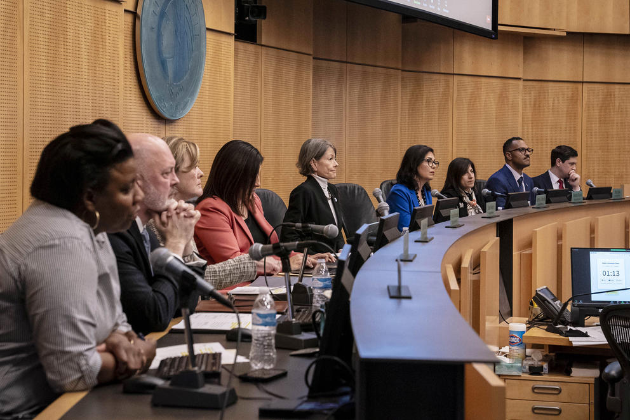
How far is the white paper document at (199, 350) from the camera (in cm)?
379.9
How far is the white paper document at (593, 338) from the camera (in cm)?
692.6
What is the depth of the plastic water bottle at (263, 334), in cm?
362.7
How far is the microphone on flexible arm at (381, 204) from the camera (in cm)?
705.5
